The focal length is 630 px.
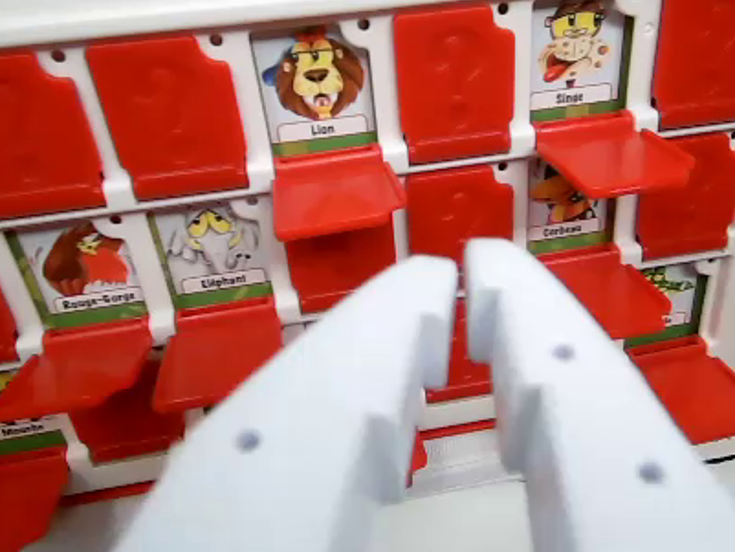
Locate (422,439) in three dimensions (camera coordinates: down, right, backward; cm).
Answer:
(5.0, 1.7, -20.2)

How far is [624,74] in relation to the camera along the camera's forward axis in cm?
14.9

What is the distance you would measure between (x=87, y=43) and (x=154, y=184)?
0.032 m

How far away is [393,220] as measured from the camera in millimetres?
158

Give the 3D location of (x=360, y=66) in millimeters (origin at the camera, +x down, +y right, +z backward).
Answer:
(-47, -2, -139)

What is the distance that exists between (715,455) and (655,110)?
0.128 m

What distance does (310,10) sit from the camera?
12.5 cm

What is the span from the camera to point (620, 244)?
0.173 meters

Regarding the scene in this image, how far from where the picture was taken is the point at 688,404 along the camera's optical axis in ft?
0.594

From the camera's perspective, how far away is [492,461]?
20.8 centimetres

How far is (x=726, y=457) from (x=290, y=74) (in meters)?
0.194

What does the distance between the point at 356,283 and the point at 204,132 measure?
0.179 feet

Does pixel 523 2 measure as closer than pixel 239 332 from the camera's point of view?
Yes

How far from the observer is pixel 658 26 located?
5.52 inches

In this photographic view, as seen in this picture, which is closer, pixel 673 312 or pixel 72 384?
pixel 72 384

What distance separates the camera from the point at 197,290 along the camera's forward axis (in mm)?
168

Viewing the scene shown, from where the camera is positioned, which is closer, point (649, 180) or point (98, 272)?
point (649, 180)

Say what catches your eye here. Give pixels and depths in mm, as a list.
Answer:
- monkey card (574, 50): 146 mm
- lion card (319, 81): 141 mm
